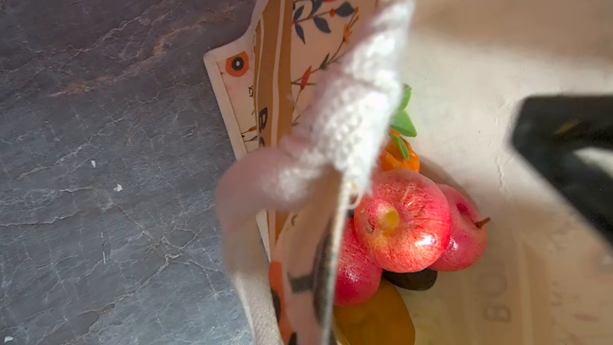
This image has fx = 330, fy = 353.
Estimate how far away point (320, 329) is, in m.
0.07
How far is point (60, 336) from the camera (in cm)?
27.5
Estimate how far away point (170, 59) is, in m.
0.32
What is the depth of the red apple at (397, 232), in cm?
19.1
